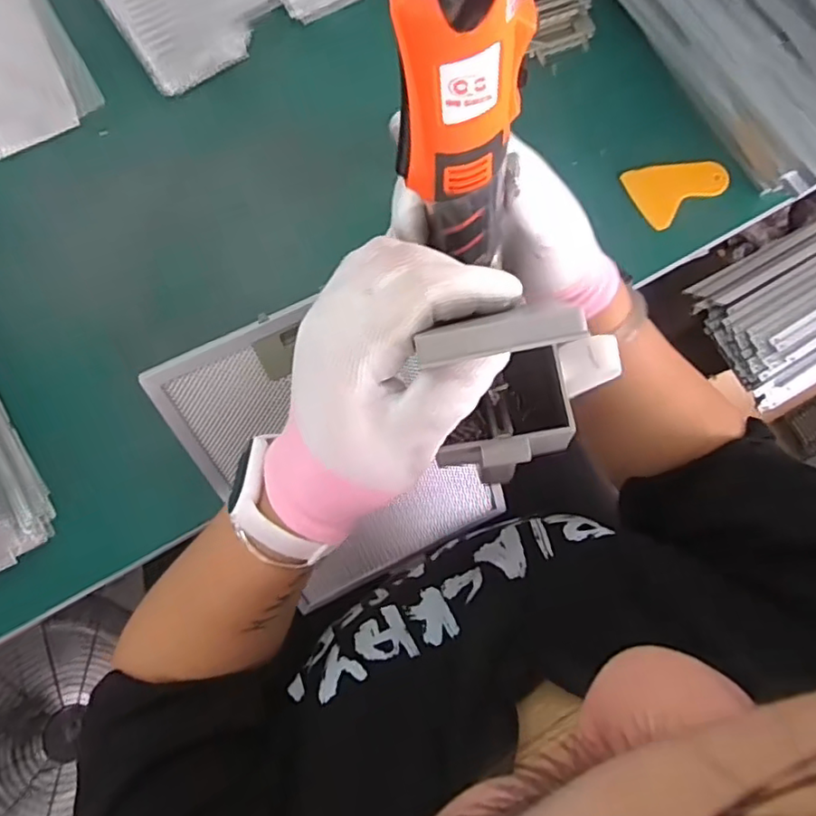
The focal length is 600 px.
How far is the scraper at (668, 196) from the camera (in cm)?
63.1
